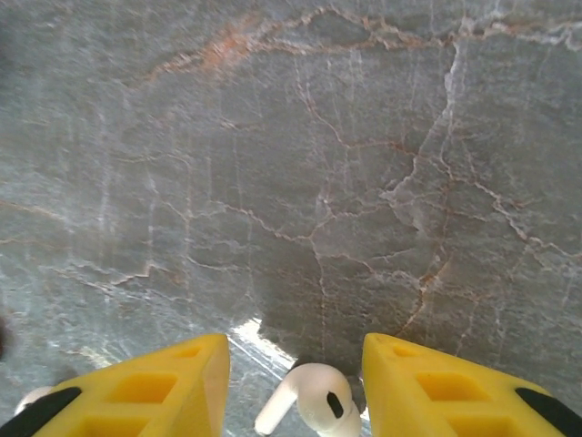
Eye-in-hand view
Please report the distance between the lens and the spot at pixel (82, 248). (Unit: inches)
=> 5.1
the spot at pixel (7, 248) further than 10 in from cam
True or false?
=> false
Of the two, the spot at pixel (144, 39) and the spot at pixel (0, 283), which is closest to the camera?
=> spot at pixel (144, 39)
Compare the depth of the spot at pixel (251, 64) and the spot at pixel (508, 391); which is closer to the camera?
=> spot at pixel (508, 391)
